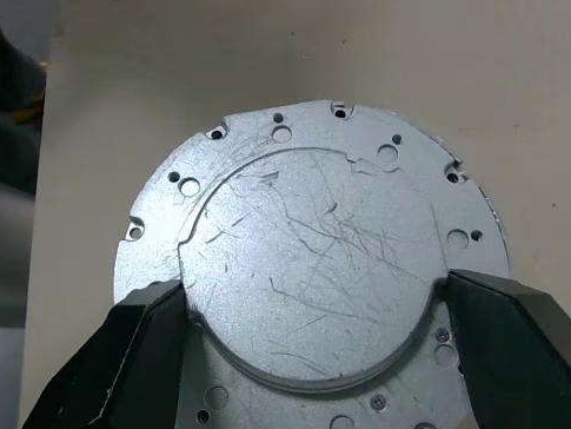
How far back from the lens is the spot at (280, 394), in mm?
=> Roughly 93 millimetres from the viewpoint.
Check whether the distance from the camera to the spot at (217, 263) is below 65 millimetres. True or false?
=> False.
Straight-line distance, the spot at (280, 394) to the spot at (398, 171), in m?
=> 0.055 metres
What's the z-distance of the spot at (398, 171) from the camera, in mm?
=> Depth: 107 millimetres.
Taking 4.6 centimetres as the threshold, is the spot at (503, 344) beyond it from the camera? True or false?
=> True.
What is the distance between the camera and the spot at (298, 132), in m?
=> 0.111 metres, roughly.
